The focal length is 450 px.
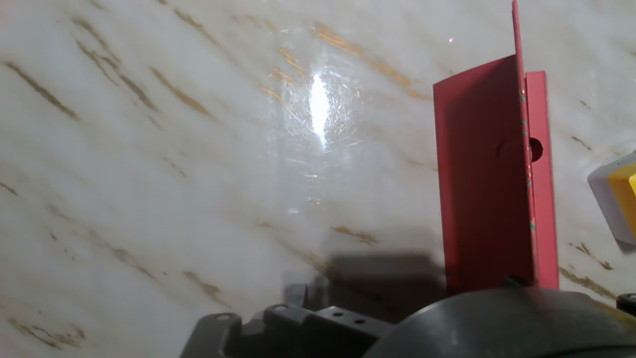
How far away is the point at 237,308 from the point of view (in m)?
0.43

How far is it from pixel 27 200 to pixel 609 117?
556 mm

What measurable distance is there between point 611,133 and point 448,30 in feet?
0.60

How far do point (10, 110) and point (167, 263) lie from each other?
207mm

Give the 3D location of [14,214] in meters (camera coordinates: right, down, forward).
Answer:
(-0.295, 0.032, 0.429)

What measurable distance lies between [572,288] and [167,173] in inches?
15.77

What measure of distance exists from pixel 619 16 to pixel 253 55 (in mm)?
346

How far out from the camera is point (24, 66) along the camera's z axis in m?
0.42

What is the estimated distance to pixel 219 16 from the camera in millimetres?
423

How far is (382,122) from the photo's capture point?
16.76 inches

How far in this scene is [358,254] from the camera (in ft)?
1.41

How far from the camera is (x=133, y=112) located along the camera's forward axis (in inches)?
16.75

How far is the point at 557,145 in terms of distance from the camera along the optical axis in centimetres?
42.6

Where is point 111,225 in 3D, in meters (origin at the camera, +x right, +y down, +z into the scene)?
(-0.202, 0.042, 0.429)

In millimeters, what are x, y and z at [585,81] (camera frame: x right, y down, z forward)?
(246, -94, 424)

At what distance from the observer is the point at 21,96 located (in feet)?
1.40

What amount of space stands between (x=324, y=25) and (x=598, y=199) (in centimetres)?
30.5

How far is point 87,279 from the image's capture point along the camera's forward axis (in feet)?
1.41
